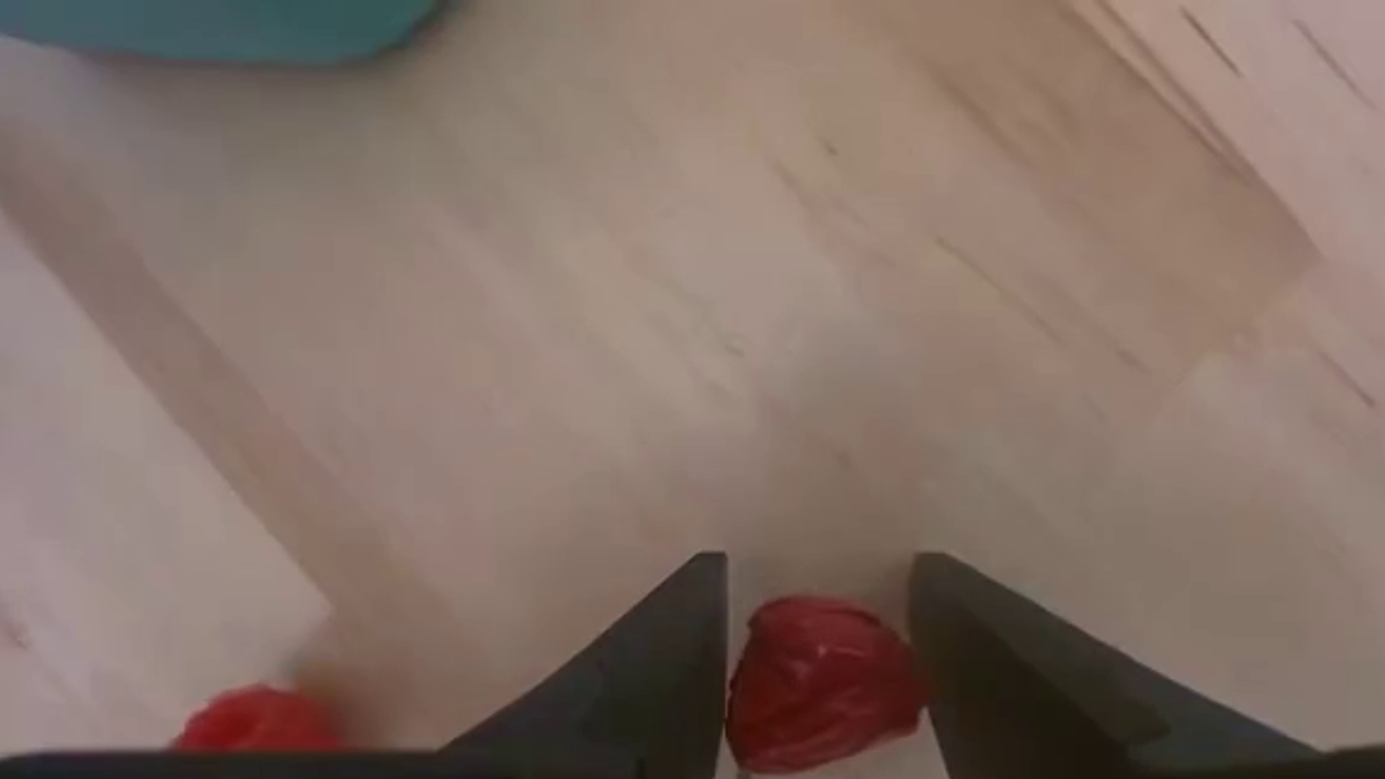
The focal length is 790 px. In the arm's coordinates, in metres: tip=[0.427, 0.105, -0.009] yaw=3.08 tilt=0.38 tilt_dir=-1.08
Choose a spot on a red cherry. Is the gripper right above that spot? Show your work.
Red cherry: pixel (821, 680)
Going straight down, the gripper lands at: (835, 574)
Offset right in the picture ≈ 0.000 m
Offset up in the picture ≈ -0.010 m
Picture right, in the arm's axes = (cos(yaw), sin(yaw)) = (cos(3.08), sin(3.08)) = (-0.998, 0.062)
Picture up, in the arm's axes = (-sin(yaw), cos(yaw)) = (-0.062, -0.998)
Move = offset right × picture right + offset up × picture up = 0.000 × (-0.998, 0.062) + (-0.010) × (-0.062, -0.998) = (0.001, 0.010) m
New position = tip + move = (0.427, 0.105) + (0.001, 0.010) = (0.428, 0.115) m
Distance to move = √(0.001² + 0.010²) = 0.010 m
Lined up (within 0.02 m)? 0.010 < 0.02, so yes
